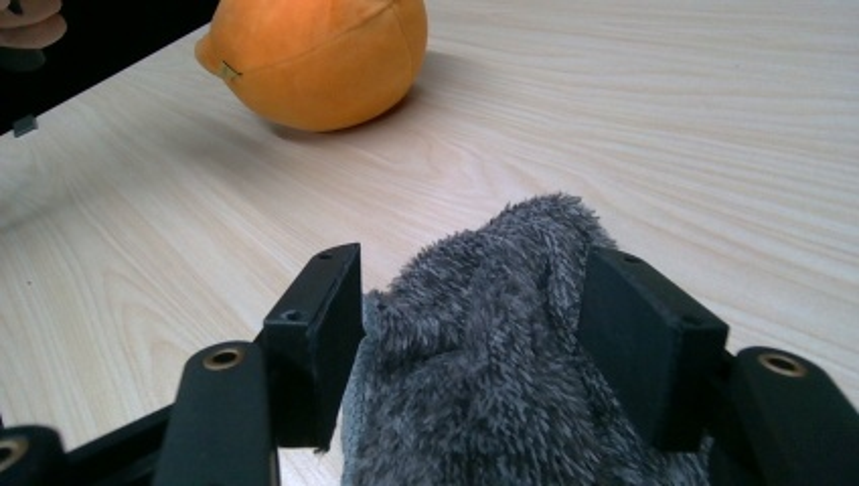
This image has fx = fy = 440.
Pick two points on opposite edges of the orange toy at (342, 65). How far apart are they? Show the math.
Actual size ≈ 14.0 cm
Endpoints: (203, 65), (420, 65)
Apparent size = 420 − 203 = 217 px
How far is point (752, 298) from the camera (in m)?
0.16
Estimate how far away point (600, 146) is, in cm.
23.5
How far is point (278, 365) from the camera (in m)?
0.07
